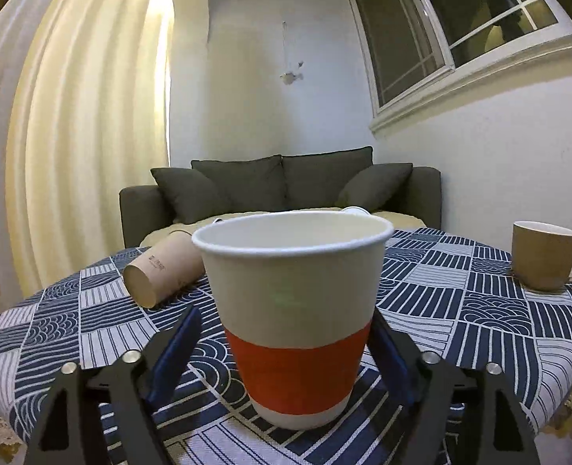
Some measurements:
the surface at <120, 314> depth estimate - 196 millimeters
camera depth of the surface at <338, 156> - 1313 millimeters
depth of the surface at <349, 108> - 1420 millimeters
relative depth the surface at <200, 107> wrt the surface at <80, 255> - 673 millimeters
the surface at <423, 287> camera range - 224 millimeters
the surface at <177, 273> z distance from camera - 236 millimeters
